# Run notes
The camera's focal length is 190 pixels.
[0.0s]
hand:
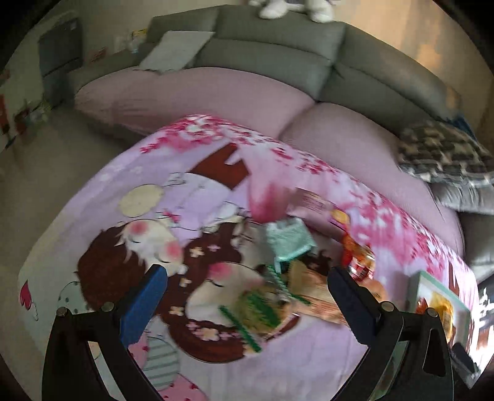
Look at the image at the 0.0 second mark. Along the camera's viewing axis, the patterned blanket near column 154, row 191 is 24.5 cm out.
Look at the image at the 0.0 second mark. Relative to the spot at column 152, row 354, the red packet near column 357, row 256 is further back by 5.6 cm.
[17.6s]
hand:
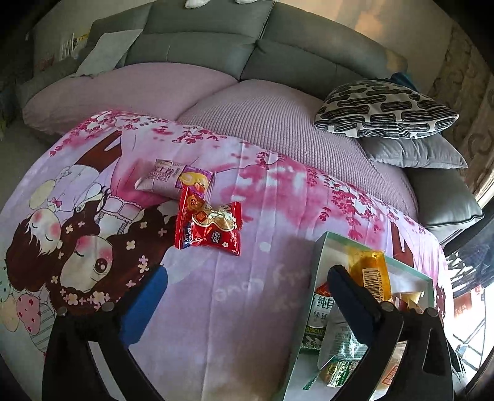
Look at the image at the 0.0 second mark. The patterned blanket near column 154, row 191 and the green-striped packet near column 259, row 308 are 20.4 cm apart.
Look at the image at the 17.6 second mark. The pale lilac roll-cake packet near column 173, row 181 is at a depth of 21.7 cm.
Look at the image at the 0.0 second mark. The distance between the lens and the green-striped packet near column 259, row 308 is 16.5 cm.
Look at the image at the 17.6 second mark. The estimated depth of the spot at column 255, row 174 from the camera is 29.5 cm.
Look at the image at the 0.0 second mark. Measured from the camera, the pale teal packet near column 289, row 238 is 21.5 cm away.
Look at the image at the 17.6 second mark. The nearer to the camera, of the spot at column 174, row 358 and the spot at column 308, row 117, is the spot at column 174, row 358.
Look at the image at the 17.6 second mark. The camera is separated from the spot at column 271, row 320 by 17.7 cm.
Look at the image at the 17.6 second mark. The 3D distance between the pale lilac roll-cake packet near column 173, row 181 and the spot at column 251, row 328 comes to 18.9 cm.
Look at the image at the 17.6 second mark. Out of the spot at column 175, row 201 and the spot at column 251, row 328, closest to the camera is the spot at column 251, row 328.
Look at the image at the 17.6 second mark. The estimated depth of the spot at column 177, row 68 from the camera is 60.5 cm.
